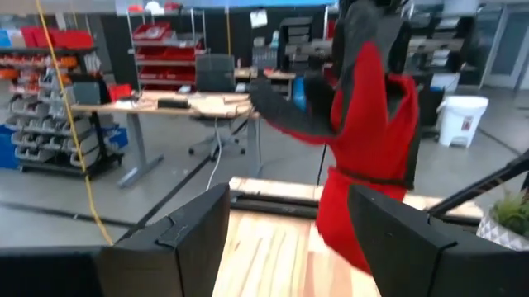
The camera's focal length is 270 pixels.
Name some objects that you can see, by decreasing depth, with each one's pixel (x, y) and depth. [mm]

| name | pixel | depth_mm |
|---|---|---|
| red storage bin | [149, 72] | 4961 |
| metal shelving rack | [190, 40] | 4922 |
| red storage bin | [143, 53] | 4864 |
| red storage bin | [187, 74] | 4858 |
| red storage bin | [186, 54] | 4766 |
| red storage bin | [161, 28] | 4765 |
| white bucket | [461, 116] | 3298 |
| black office chair | [214, 72] | 3262 |
| blue plastic bin | [7, 159] | 2807 |
| metal shelving rack | [42, 137] | 2610 |
| red storage bin | [74, 39] | 2299 |
| wooden desk | [221, 106] | 2234 |
| wooden desk | [264, 255] | 602 |
| potted green plant | [506, 224] | 503 |

